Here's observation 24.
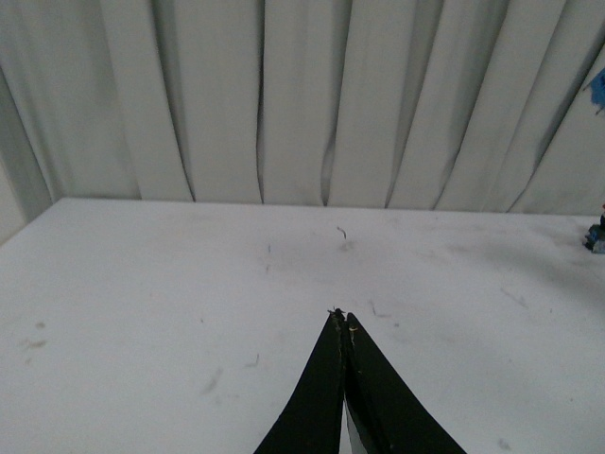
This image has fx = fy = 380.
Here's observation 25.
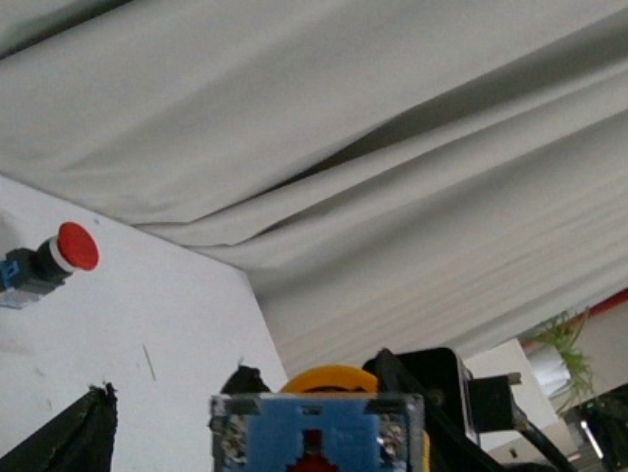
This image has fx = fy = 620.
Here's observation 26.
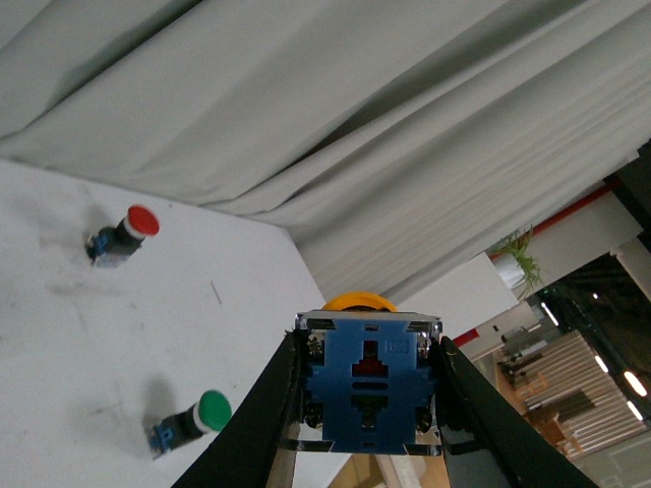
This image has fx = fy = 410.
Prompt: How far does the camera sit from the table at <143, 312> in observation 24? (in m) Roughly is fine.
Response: I'd say 0.45 metres.

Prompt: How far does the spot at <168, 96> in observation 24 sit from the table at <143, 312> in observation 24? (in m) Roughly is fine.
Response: roughly 0.32 metres

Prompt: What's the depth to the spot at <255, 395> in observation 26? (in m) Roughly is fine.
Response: Roughly 0.08 metres from the viewpoint.

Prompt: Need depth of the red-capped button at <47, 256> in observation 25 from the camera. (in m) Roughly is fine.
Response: The red-capped button at <47, 256> in observation 25 sits about 0.43 metres away.

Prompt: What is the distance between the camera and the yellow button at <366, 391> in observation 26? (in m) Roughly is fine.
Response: 0.09 metres or so.

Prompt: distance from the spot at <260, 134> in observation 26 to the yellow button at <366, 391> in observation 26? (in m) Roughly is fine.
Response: Just about 0.51 metres.

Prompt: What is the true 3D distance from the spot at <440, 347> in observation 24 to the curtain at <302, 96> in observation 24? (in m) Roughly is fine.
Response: About 0.39 metres apart.

